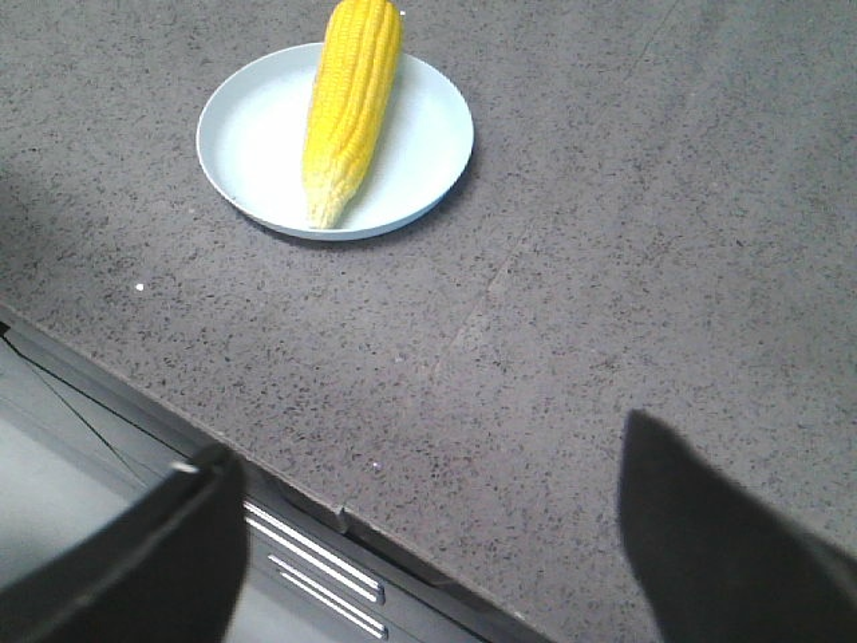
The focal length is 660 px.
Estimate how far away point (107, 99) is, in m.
0.475
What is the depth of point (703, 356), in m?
0.376
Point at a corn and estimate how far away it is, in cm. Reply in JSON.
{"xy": [362, 47], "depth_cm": 43.3}
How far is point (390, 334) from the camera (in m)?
0.376
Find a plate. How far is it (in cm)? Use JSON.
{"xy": [251, 127], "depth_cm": 45.7}
